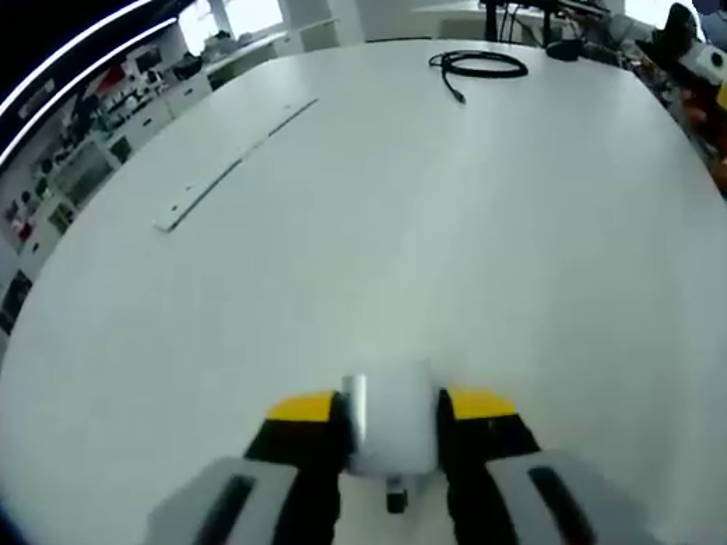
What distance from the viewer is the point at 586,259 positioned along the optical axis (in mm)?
146

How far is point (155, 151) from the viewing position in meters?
0.538

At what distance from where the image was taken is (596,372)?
10.9cm

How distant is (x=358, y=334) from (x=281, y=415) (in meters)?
0.078

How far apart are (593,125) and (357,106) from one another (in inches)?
11.92

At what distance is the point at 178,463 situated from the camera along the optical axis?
12.8 centimetres

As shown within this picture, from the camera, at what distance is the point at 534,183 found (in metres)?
0.194

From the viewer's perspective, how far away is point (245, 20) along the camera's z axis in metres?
3.512

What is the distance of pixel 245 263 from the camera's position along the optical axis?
214 mm

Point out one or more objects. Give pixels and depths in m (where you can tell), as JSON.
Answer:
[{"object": "coiled black Type-C cable", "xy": [478, 63]}, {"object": "round desk", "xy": [394, 200], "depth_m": 0.216}, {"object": "small white box-shaped charger adapter", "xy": [393, 426], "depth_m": 0.089}]

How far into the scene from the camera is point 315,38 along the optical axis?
2.898 meters

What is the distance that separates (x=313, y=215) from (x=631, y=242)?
0.798 feet

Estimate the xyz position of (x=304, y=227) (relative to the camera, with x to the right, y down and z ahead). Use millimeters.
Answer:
(-46, -34, 222)

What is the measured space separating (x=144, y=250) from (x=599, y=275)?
42.2 cm

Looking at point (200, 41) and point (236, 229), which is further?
point (200, 41)

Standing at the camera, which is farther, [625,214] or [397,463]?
[625,214]

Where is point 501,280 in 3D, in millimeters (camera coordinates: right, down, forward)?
(79, 5, 156)

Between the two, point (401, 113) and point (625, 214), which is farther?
point (401, 113)
